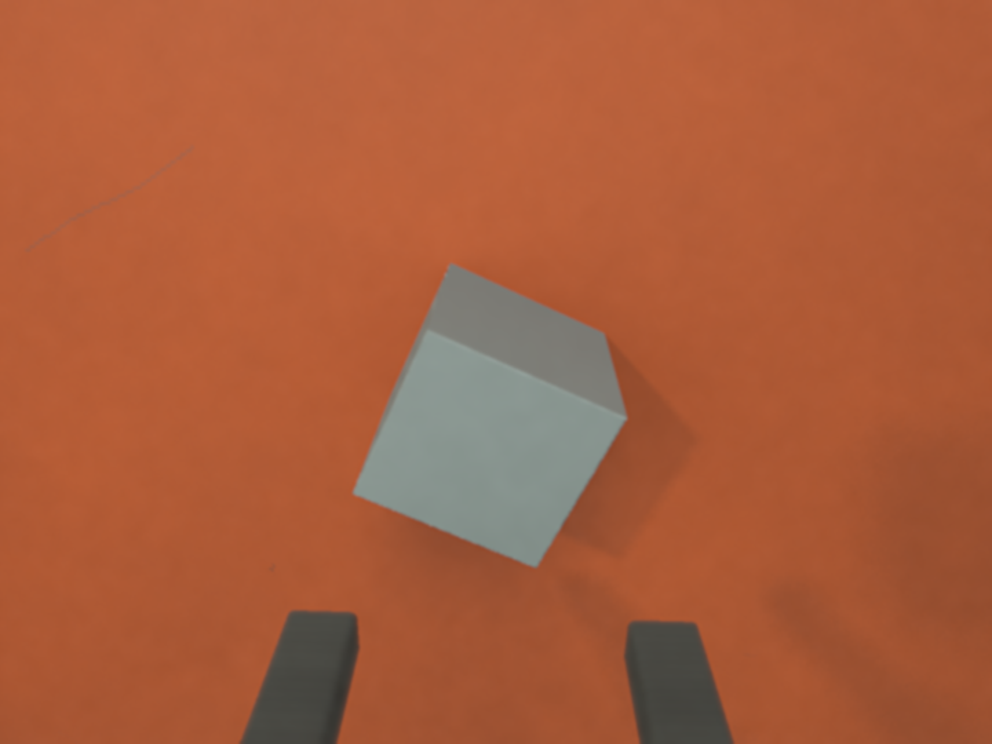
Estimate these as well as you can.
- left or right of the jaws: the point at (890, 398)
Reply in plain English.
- I'd say right.
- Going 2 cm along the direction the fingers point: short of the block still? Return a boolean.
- true
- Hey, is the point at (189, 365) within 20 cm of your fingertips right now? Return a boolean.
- true
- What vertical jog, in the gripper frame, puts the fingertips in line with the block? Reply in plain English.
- Around 1.4 cm up, I think.
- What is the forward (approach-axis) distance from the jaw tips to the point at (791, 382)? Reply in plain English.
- It's 9.2 cm.
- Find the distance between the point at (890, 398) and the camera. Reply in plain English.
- It's 20.0 cm away.
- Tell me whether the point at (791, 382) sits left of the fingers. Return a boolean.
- false
